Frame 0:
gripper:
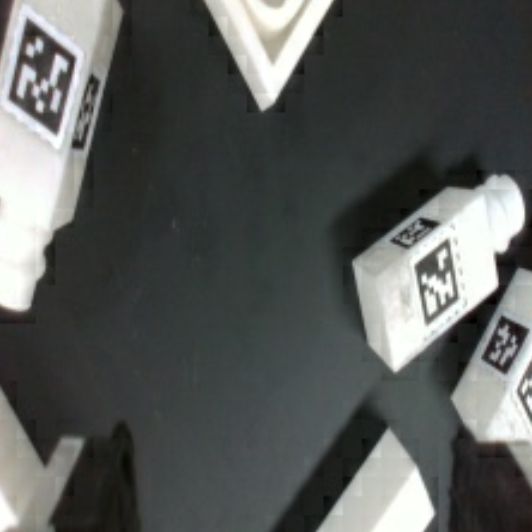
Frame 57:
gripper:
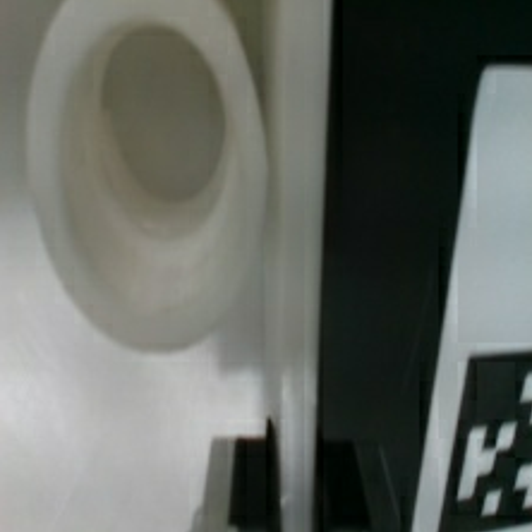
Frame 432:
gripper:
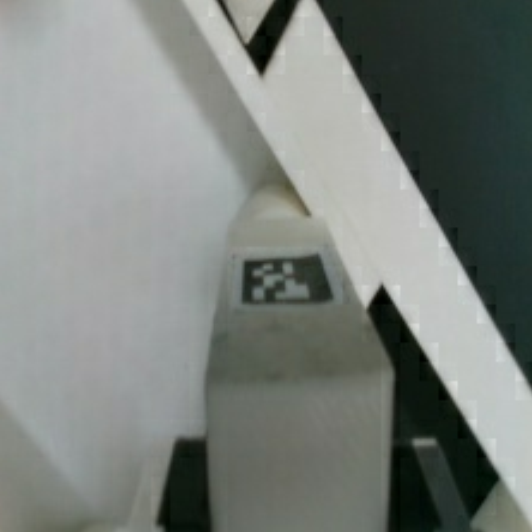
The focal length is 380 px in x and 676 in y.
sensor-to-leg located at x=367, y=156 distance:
12 centimeters
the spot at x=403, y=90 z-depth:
14 centimeters
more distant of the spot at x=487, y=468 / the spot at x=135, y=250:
The spot at x=487, y=468
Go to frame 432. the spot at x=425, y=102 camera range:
15 centimeters
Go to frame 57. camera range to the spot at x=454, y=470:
13 centimeters
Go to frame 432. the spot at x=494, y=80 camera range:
15 centimeters
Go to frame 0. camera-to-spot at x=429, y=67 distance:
21 centimeters
